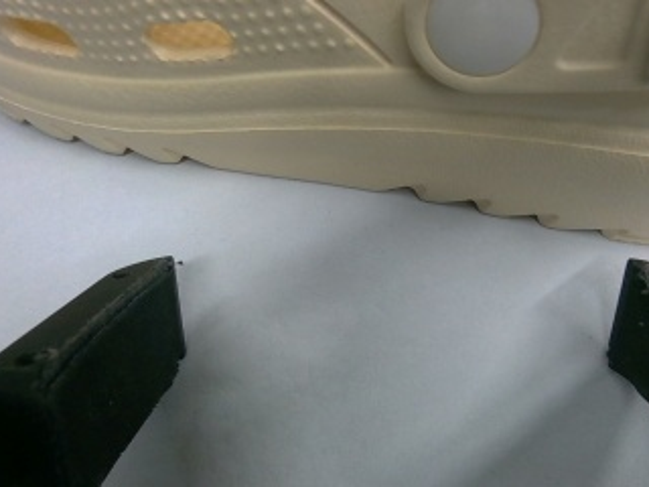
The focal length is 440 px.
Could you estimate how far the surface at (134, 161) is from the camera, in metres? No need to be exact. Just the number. 0.13
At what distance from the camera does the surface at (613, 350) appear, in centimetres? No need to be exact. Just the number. 8
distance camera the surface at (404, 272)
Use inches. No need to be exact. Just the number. 4
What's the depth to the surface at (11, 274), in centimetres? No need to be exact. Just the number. 12
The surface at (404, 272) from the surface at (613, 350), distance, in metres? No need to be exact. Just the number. 0.05
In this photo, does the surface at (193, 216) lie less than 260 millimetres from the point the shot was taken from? Yes.
